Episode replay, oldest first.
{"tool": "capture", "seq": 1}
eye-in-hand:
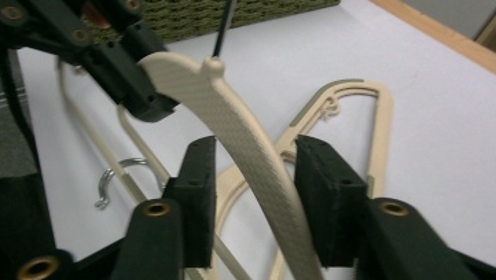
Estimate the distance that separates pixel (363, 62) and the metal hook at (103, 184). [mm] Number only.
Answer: 318
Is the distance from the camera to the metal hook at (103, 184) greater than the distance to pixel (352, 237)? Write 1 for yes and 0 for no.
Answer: 1
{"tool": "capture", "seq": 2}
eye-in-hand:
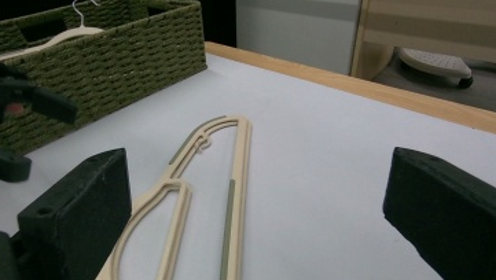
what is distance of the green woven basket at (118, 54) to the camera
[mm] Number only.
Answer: 432
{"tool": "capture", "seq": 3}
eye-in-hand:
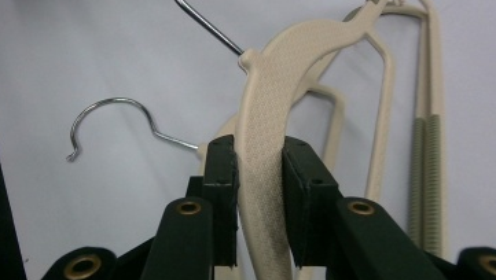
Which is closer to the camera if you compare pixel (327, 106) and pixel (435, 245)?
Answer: pixel (435, 245)
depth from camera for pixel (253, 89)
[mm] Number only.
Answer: 86
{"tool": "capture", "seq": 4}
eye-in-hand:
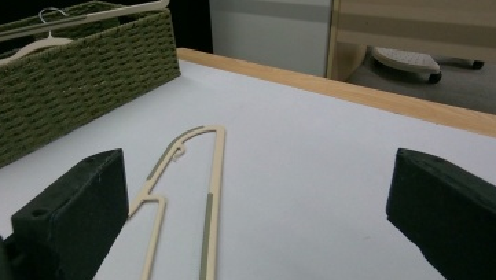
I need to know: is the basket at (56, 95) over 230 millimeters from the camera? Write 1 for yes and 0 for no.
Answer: 1
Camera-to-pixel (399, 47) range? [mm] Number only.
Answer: 1352
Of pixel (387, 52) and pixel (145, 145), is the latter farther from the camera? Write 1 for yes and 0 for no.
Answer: 0
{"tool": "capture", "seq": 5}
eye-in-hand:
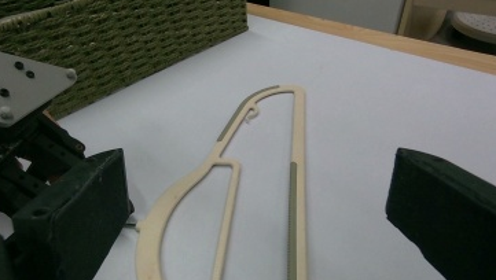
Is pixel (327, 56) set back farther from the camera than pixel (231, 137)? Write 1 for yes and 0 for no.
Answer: 1
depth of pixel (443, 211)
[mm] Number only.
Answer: 79
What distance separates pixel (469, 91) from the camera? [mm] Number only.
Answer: 336
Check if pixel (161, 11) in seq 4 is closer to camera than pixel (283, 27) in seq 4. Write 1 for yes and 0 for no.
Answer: 1
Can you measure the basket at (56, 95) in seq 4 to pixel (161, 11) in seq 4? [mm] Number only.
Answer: 227
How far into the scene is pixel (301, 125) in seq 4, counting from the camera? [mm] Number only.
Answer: 412
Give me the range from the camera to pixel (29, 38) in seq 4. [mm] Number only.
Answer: 567
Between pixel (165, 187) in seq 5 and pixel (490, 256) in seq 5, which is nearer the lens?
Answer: pixel (490, 256) in seq 5
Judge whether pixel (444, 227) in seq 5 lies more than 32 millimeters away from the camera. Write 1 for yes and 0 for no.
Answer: 1
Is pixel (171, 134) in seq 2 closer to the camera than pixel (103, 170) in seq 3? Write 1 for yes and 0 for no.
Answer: 0
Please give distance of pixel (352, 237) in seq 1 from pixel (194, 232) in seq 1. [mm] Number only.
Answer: 42
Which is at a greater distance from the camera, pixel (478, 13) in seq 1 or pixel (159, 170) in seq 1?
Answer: pixel (478, 13) in seq 1
